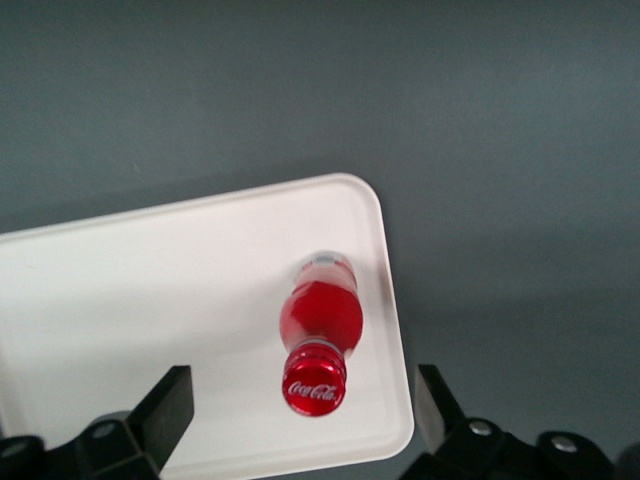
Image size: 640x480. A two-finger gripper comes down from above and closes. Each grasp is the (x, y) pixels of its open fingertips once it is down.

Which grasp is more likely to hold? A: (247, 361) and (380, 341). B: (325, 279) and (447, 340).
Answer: A

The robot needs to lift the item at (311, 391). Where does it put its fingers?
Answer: [[266, 348], [363, 347]]

